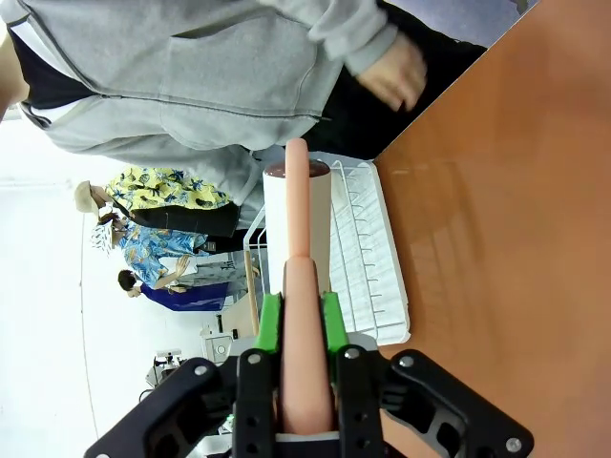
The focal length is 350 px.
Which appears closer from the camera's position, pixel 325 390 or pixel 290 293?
pixel 325 390

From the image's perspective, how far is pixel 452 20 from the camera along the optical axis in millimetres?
1147

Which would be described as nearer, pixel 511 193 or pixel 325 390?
pixel 325 390

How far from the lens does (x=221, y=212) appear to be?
1.653 meters

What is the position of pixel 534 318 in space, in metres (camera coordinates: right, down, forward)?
(0.250, 0.091, 0.312)

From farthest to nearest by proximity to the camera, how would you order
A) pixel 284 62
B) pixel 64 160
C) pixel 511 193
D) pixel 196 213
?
pixel 64 160, pixel 196 213, pixel 284 62, pixel 511 193

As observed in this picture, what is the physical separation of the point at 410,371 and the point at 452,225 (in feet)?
1.225

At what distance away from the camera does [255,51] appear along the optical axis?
1.318ft

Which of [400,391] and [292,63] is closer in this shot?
[400,391]

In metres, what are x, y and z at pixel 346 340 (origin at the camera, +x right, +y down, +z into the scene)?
(0.015, 0.038, 0.120)

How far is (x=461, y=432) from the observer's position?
0.247 feet

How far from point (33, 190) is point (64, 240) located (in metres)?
1.031

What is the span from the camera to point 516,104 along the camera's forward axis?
1.055 feet

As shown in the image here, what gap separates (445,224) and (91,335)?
17.550 feet

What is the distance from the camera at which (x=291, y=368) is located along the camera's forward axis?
4.33 inches

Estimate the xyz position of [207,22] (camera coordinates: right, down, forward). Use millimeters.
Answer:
(-121, -263, 356)

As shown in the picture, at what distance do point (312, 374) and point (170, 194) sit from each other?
1645mm

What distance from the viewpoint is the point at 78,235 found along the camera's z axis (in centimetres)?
446.8

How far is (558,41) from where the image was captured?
0.825 feet

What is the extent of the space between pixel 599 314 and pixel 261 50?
495mm

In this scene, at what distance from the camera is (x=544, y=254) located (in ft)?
0.995

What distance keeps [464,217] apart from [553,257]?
0.447ft

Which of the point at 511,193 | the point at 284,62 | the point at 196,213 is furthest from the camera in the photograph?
the point at 196,213
